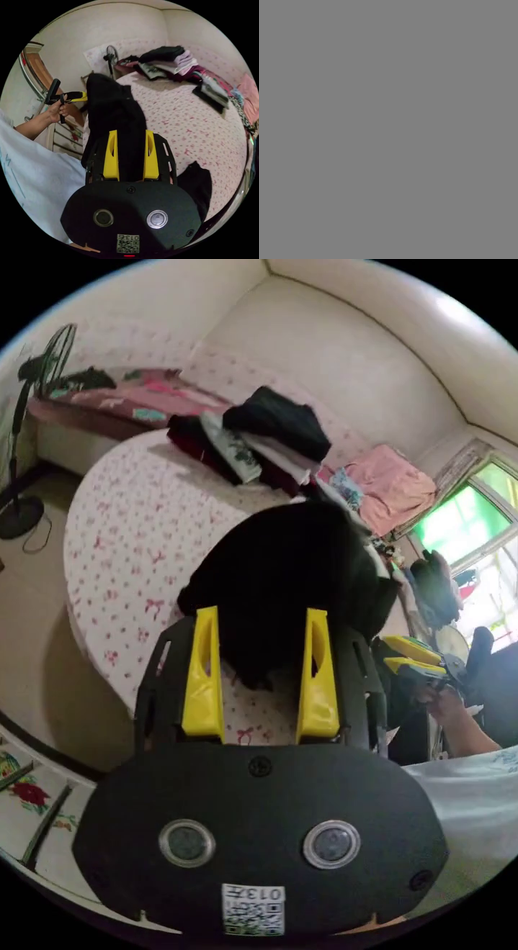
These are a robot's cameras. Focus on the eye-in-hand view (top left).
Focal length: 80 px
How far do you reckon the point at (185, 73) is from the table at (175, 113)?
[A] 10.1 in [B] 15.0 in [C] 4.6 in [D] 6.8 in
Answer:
[B] 15.0 in
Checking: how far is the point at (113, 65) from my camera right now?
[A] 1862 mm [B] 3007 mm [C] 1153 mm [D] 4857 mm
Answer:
[C] 1153 mm
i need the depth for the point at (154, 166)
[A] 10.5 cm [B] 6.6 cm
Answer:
[B] 6.6 cm
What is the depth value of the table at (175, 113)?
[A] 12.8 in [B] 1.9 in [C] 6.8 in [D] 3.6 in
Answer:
[A] 12.8 in
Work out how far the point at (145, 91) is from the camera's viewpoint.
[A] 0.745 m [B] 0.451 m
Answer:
[B] 0.451 m
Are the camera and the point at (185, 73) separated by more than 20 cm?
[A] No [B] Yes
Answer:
[B] Yes
